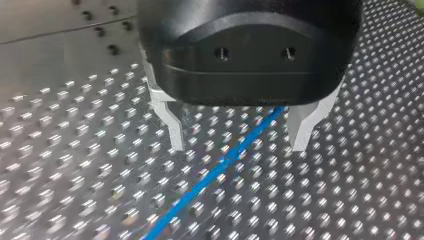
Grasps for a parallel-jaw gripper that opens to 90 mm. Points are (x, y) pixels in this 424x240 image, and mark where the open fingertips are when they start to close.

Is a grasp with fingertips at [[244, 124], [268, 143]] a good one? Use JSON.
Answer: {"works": true}

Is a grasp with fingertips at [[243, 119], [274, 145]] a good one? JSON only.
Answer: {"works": true}

